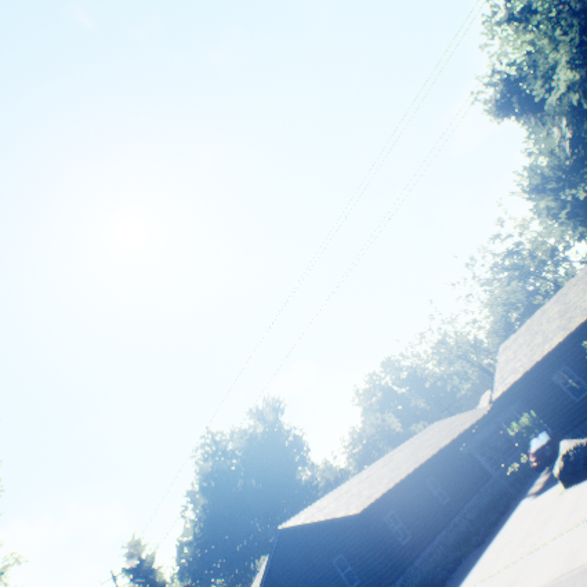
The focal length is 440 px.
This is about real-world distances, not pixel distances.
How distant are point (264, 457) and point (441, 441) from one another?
5470 centimetres

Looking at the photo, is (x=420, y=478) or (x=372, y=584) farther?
(x=420, y=478)

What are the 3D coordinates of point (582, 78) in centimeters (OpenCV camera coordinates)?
(2091, -1574, 3223)

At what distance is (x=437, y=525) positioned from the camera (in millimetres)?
27114

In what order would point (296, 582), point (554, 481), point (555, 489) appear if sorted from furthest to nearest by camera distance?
point (296, 582) > point (554, 481) > point (555, 489)

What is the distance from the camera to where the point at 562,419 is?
78.1 feet

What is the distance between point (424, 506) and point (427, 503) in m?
0.37

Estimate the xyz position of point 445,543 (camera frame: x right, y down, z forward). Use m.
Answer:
(8.64, 14.25, 26.42)

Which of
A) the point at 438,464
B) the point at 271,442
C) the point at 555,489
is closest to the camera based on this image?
the point at 555,489

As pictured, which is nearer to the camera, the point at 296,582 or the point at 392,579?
the point at 392,579

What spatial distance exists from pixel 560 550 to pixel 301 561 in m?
17.7

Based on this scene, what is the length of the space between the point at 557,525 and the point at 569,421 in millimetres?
8966

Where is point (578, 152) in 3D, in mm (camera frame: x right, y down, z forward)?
(22711, -11384, 35792)

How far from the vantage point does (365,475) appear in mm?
31886

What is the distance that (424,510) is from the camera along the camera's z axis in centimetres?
2751

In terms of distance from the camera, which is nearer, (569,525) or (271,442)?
(569,525)

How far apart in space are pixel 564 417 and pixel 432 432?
48.6 feet

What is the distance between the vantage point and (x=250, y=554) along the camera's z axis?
236ft

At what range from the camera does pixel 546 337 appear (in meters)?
24.2

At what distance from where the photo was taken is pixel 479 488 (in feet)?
103

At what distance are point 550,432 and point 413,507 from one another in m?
9.55

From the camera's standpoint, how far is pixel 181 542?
73.4 m

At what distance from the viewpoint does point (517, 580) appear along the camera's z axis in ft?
46.4
